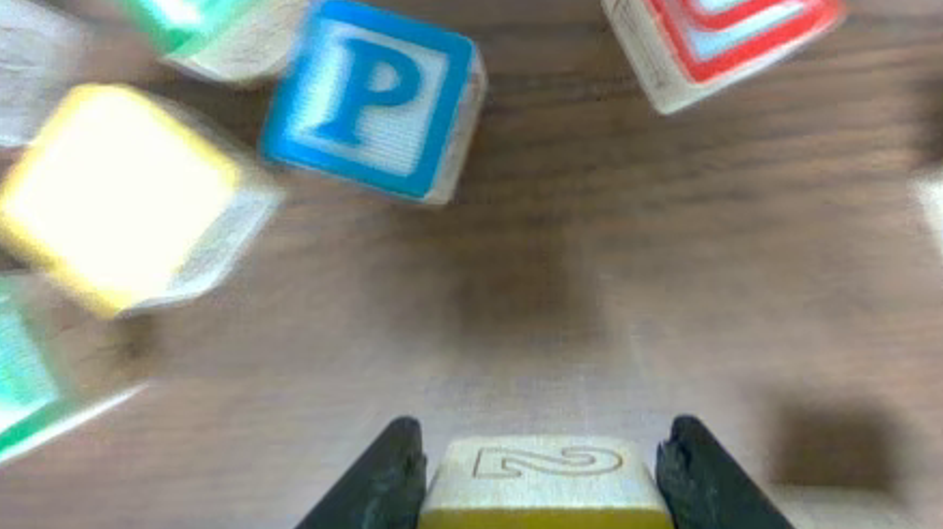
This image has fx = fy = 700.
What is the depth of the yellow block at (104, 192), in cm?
12.5
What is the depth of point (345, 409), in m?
0.15
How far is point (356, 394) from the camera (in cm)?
15.2
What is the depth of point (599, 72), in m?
0.15
